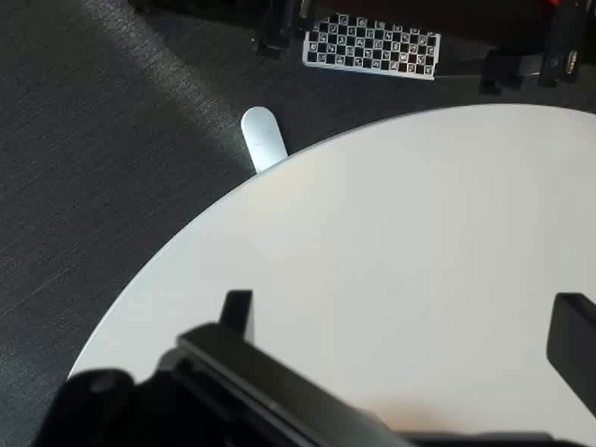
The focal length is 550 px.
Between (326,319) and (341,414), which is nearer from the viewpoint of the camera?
(341,414)

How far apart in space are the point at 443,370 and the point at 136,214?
93.0cm

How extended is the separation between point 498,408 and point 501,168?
27.9 centimetres

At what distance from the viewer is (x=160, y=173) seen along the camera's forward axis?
132.7cm

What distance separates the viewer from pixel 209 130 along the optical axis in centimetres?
132.6

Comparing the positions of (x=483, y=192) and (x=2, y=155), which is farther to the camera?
(x=2, y=155)

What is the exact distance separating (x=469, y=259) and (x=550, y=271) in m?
0.095

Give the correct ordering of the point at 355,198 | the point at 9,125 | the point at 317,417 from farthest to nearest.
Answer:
1. the point at 9,125
2. the point at 355,198
3. the point at 317,417

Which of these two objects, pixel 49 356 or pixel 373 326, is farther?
pixel 49 356

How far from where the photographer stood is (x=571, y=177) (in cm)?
57.4

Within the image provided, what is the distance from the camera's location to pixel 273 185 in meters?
0.534

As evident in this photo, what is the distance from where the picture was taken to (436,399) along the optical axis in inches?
24.40

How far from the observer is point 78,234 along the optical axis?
132.7 cm

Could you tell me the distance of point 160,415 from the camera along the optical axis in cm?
10.7

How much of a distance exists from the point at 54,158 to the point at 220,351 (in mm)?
1298

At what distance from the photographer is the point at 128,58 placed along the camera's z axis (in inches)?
49.76

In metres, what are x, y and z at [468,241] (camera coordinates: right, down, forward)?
(0.178, 0.019, 0.577)

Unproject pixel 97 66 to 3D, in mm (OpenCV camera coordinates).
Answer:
(-453, -353, 1257)

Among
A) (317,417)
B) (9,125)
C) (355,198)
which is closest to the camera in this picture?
(317,417)

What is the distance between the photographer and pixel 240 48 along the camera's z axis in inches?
51.25

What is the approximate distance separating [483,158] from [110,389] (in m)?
0.516

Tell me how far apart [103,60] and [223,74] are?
0.887 feet

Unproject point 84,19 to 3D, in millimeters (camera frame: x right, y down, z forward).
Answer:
(-471, -450, 1232)
